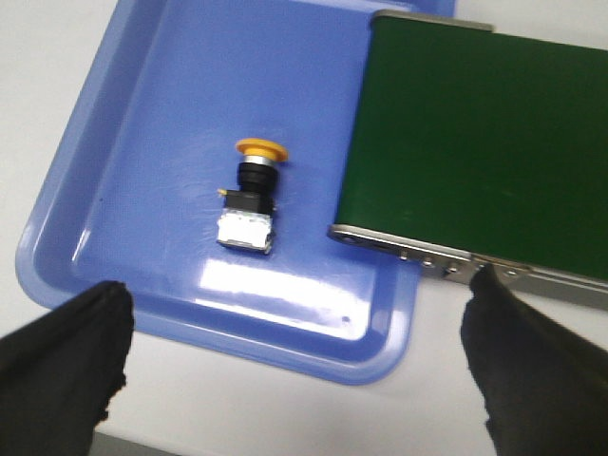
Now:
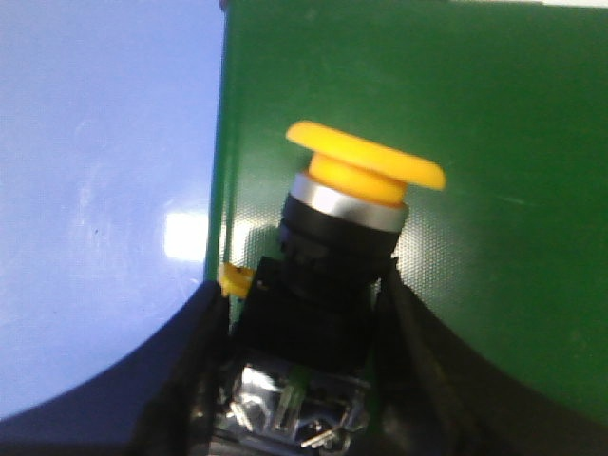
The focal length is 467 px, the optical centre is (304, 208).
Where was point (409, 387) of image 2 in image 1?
on the gripper
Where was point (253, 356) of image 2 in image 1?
on the gripper
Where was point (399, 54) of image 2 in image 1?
[465, 56]
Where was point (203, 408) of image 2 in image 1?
on the gripper
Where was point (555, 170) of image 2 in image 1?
[541, 118]
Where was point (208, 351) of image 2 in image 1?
on the gripper
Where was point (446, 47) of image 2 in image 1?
[490, 56]
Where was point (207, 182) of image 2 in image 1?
[335, 133]
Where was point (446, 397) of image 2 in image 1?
on the gripper
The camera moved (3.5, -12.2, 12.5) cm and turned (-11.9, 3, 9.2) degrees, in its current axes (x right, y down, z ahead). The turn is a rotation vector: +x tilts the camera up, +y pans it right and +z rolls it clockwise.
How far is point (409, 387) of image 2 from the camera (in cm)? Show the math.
Match in image 1: it moves with the camera, so can't triangulate
Estimated depth ≈ 6.9 cm
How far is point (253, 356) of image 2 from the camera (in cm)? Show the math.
Match in image 1: it moves with the camera, so can't triangulate
Estimated depth ≈ 7.8 cm
